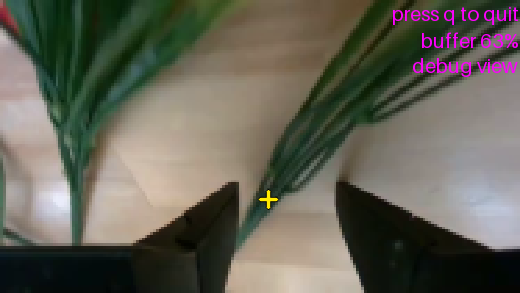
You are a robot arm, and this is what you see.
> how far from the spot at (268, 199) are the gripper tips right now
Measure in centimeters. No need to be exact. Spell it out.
One centimetre.
